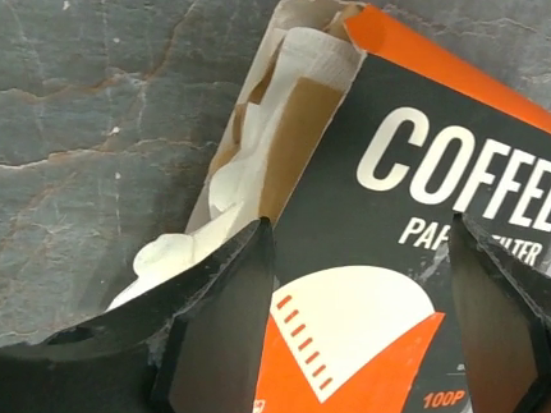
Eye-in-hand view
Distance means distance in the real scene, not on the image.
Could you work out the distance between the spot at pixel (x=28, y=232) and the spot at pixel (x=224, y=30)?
81 mm
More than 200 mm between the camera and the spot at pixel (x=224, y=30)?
No
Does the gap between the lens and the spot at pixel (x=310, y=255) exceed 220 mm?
No
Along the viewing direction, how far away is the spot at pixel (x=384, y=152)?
149 mm
